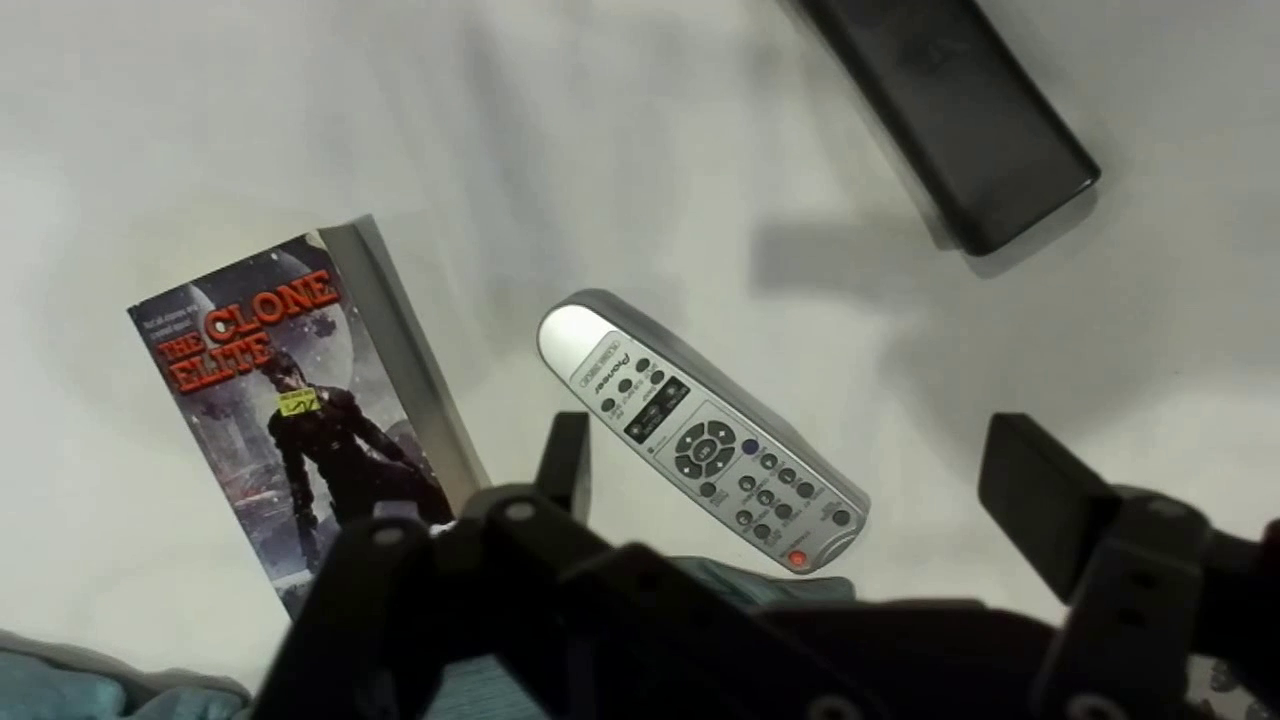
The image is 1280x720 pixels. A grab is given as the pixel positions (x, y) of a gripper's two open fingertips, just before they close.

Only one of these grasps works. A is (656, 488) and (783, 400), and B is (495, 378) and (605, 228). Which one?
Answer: A

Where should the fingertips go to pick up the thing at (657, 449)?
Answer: [[649, 485], [749, 375]]

